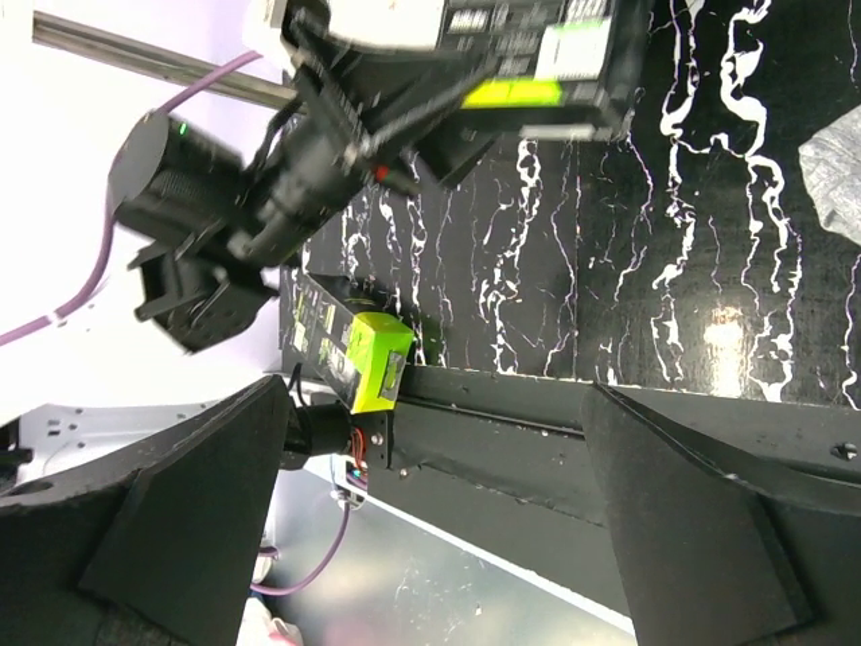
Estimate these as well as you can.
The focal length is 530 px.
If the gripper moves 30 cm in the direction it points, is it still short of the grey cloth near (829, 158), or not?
nope
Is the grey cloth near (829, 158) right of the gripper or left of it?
Right, I think.
